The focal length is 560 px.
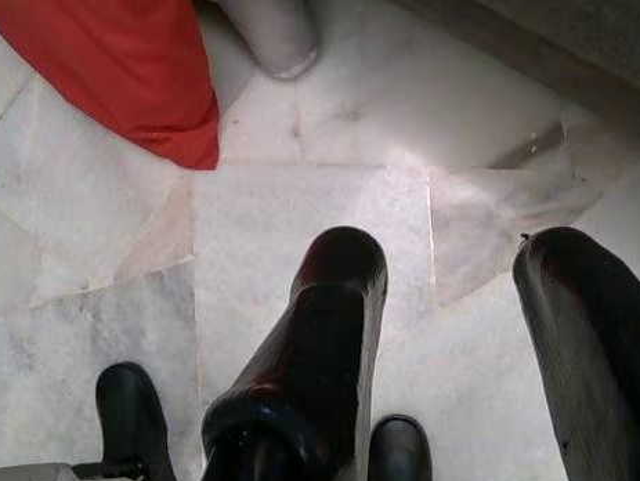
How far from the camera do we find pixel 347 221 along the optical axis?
67.7 cm

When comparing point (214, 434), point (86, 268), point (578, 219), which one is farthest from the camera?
point (86, 268)

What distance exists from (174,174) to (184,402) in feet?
0.92

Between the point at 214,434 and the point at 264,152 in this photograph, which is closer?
the point at 214,434

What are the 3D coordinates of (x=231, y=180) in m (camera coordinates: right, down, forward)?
(-0.111, -0.076, 0.711)

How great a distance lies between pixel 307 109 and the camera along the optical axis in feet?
2.32

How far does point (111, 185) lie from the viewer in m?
0.74

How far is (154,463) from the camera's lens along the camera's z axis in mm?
660

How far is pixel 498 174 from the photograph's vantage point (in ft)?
2.14

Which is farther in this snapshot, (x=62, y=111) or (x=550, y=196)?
(x=62, y=111)

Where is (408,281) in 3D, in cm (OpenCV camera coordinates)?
(10.3, 4.7, 65.5)

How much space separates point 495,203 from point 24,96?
64.8 centimetres

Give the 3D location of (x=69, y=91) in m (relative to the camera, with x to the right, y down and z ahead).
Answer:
(-0.316, -0.189, 0.721)

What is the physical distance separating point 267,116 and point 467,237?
0.959 ft

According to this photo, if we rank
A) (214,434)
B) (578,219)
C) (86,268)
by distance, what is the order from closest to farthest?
1. (214,434)
2. (578,219)
3. (86,268)

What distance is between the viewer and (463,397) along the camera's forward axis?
627 mm

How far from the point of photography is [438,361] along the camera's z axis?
63.7cm

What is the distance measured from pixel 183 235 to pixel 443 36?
0.41m

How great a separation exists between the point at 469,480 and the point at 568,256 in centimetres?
60.1

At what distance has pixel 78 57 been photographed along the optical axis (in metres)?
0.56

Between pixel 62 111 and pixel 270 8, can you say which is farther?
pixel 62 111

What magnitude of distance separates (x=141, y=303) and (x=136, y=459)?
6.97 inches

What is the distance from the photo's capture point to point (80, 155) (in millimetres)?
757
